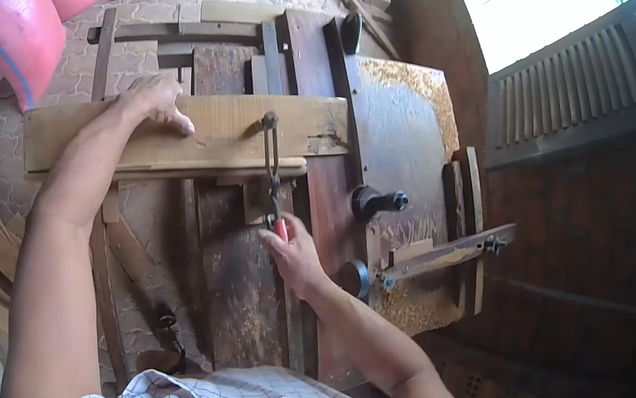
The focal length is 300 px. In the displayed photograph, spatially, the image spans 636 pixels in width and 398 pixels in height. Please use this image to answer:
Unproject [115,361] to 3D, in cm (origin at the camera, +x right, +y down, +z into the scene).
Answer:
(-39.3, 35.6, 45.1)

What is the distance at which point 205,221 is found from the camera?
559mm

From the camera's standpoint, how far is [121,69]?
1.12m

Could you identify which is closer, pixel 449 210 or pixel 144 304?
pixel 449 210

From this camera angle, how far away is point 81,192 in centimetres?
25.1

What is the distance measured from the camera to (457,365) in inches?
44.90

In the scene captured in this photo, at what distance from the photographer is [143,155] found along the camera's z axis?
1.548ft

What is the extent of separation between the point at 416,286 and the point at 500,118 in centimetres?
77.0

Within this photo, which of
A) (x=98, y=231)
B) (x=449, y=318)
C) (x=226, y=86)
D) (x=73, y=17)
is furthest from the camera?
(x=73, y=17)

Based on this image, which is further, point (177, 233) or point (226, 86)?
point (177, 233)

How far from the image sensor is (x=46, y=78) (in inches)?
33.34

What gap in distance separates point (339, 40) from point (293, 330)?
67.3 cm

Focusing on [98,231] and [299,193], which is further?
[299,193]

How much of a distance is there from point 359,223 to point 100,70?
659 mm

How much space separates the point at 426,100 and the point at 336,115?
35.3 cm

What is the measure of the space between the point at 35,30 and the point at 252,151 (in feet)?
3.67

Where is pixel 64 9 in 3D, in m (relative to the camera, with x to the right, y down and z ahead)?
(-1.188, -0.910, 0.833)

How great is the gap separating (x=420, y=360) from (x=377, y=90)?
2.067 feet

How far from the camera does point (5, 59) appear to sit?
64.6 cm

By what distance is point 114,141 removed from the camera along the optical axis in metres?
0.32

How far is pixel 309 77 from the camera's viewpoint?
0.64 meters

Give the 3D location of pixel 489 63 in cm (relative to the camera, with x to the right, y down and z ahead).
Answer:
(87.8, -61.7, 119.0)

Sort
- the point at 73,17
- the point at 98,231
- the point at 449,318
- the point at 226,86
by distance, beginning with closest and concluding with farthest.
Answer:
the point at 98,231 → the point at 226,86 → the point at 449,318 → the point at 73,17
